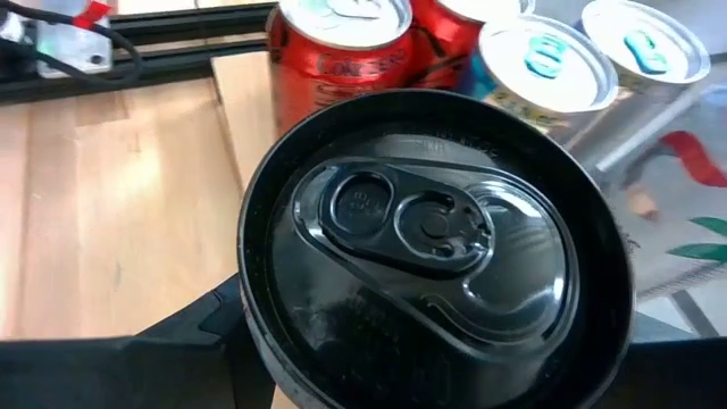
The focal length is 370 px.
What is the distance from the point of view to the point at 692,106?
120 millimetres

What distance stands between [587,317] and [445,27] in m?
0.140

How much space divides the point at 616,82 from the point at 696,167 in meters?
0.040

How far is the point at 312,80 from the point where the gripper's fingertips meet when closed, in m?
0.084

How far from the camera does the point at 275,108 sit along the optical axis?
18.4 centimetres

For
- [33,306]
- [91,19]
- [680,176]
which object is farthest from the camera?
[91,19]

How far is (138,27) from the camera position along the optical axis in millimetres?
328

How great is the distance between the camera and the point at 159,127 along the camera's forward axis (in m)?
0.307

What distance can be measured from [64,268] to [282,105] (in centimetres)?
19.7

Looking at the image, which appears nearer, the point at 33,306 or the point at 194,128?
the point at 33,306

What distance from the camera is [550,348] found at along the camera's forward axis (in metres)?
0.058

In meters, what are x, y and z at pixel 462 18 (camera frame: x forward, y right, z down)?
(0.161, 0.045, -0.080)

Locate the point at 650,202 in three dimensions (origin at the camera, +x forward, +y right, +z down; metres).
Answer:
(0.128, 0.102, 0.001)

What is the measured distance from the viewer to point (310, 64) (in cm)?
14.6

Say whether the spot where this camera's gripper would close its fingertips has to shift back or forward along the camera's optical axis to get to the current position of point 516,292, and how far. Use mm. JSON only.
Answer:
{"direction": "back", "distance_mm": 50}

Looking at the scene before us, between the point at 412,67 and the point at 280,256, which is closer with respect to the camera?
the point at 280,256

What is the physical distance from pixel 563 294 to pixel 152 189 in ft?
0.956

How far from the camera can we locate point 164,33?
0.338 m

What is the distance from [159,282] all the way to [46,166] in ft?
0.438

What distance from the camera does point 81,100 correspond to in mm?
309

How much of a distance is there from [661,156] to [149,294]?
28.0cm

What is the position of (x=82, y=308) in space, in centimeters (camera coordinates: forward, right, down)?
(23.2, -17.7, 6.9)

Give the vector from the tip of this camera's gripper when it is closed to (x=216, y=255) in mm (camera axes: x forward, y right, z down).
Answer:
(152, -113, 20)

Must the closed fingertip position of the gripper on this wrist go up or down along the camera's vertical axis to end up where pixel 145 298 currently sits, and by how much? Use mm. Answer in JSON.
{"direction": "down", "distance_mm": 46}

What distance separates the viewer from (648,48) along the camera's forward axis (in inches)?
5.83

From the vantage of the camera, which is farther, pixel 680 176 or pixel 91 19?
pixel 91 19

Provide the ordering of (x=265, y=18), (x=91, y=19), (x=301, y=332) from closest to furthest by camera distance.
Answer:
(x=301, y=332), (x=91, y=19), (x=265, y=18)
